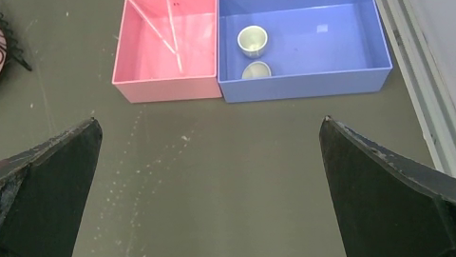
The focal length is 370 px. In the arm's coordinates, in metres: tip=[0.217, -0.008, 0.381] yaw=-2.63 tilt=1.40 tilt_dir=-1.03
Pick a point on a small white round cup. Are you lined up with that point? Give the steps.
Small white round cup: pixel (258, 69)
Where the gripper would land if it went straight down: (261, 237)
Gap right in the image ~ 0.012 m
Gap up in the image ~ 0.232 m
Image right, in the arm's axes = (cos(yaw), sin(yaw)) = (cos(-2.63), sin(-2.63)) = (-0.872, -0.490)
Image up, in the arm's axes = (-sin(yaw), cos(yaw)) = (0.490, -0.872)
Move = gap right * image right + gap up * image up = 0.012 * (-0.872, -0.490) + 0.232 * (0.490, -0.872) = (0.103, -0.208) m
Goal = tip + move = (0.217, -0.008) + (0.103, -0.208) = (0.320, -0.216) m
Length of the move = sqrt(0.103**2 + (-0.208)**2) = 0.232 m
Lined up (within 0.02 m)? 0.232 >= 0.02, so no
